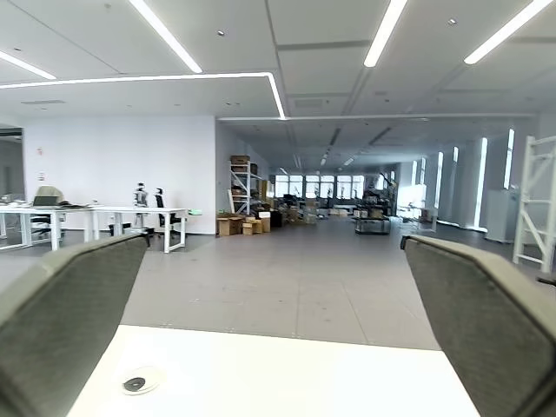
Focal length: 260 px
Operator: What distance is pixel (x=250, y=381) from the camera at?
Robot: That's 368 millimetres.
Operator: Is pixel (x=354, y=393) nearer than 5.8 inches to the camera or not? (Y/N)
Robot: N.
